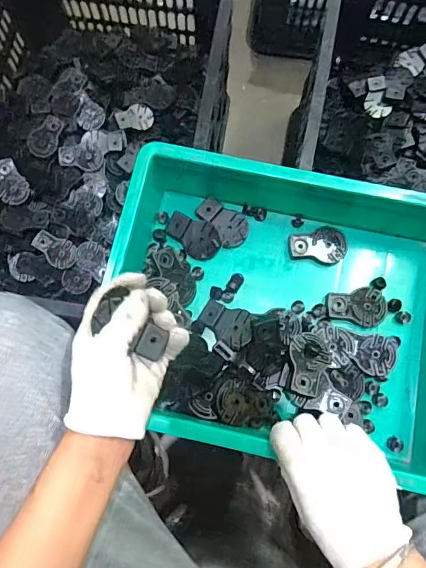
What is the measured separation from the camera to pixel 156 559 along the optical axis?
38.9cm

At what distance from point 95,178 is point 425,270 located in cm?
45.8

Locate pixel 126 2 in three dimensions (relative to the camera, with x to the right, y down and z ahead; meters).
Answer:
(-0.137, -0.447, 0.682)

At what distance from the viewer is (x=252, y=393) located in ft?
1.385

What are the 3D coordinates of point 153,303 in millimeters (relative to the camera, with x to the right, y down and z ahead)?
(-49, 16, 357)

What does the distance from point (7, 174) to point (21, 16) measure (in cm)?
28.3

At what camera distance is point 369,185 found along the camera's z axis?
459 millimetres

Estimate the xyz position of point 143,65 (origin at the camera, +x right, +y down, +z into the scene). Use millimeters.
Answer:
(-112, -353, 697)

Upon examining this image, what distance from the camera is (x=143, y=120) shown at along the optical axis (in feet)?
2.203

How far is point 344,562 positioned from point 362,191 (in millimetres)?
337

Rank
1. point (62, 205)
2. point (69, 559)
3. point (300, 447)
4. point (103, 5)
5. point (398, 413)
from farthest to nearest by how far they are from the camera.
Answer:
point (103, 5) → point (62, 205) → point (398, 413) → point (300, 447) → point (69, 559)

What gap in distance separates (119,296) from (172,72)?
50.4cm

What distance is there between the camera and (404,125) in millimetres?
637

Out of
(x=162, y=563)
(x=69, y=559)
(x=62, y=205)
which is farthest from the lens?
(x=62, y=205)

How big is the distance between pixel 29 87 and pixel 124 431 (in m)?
0.551

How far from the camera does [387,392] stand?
43.8 centimetres

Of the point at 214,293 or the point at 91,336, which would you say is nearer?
the point at 91,336

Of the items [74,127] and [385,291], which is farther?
[74,127]

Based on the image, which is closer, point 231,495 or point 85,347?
point 85,347

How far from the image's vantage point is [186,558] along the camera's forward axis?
417 mm

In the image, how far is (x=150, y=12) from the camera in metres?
0.701

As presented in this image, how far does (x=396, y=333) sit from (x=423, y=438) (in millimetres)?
104

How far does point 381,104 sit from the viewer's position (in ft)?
2.125
